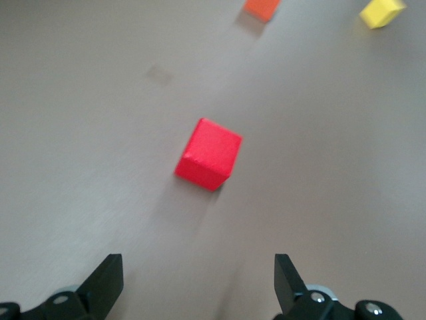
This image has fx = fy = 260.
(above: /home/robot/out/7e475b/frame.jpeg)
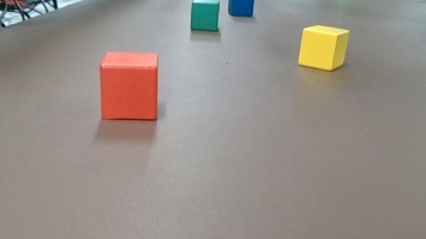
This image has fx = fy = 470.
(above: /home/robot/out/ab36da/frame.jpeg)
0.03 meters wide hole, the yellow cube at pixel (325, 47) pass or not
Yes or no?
No
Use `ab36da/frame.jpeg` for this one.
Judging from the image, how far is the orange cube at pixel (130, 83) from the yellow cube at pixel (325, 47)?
0.33 meters
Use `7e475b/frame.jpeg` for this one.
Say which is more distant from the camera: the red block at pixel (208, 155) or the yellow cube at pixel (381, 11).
The yellow cube
